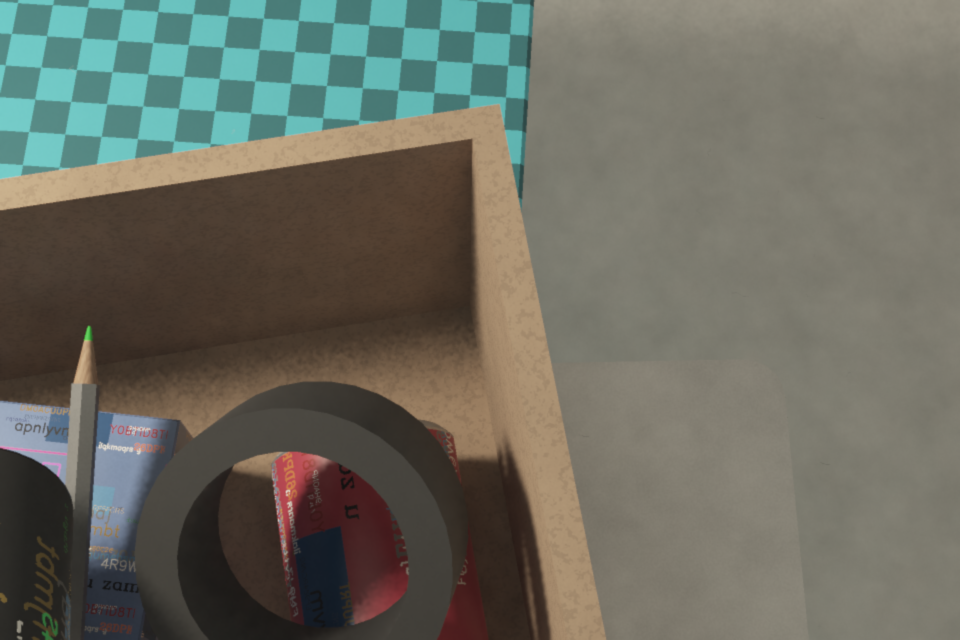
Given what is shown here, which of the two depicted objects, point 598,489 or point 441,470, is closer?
point 441,470

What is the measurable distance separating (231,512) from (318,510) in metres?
0.083

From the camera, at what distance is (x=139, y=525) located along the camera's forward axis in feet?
1.505

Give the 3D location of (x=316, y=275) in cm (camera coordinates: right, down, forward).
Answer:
(-6.5, -1.8, 56.4)

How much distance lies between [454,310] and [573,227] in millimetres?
688

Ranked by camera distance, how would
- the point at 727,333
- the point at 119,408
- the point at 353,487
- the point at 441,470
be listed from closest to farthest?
the point at 441,470 → the point at 353,487 → the point at 119,408 → the point at 727,333

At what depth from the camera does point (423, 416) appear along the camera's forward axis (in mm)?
614

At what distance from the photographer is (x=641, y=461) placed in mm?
611

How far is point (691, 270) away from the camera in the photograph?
4.244 feet

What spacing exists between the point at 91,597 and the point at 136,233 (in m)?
0.133

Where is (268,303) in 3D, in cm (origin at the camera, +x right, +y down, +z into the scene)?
(-8.7, -0.7, 58.4)

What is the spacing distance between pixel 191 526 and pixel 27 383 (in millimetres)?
182

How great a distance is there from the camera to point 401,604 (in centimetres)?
48.6

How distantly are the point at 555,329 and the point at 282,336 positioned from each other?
0.667 m

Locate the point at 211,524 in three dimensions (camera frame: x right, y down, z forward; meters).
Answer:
(-0.095, 0.072, 0.498)

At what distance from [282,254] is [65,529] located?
136 millimetres

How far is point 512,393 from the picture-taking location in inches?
18.76

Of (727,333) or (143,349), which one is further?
(727,333)

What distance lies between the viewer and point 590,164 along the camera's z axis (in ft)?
4.354

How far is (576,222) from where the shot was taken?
1.308 metres

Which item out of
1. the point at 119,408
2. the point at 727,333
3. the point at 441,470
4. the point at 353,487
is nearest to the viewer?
the point at 441,470

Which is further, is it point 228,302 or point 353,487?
point 228,302

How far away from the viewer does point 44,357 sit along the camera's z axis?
1.964 feet
